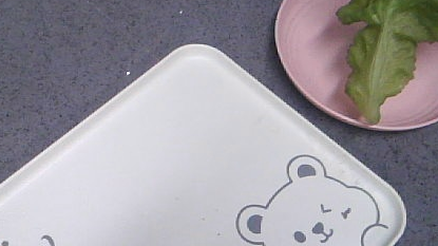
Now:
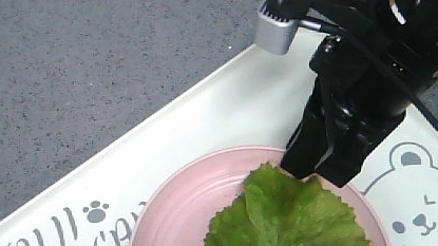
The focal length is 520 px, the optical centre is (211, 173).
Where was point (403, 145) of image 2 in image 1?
[298, 158]
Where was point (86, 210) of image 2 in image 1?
out of view
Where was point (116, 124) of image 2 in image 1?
[13, 157]
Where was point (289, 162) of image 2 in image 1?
moved
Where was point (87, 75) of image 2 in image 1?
out of view
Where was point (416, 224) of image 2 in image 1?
[315, 232]
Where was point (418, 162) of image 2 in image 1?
[313, 173]
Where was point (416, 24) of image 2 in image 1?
moved
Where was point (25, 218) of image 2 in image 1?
out of view
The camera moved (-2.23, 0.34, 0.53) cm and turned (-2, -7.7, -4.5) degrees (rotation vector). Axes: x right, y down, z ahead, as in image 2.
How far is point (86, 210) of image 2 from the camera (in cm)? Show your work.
In image 1: out of view, so can't triangulate
Depth ≈ 43.3 cm
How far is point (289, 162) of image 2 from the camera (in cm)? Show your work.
In image 1: it moved, so can't triangulate
Depth ≈ 41.1 cm
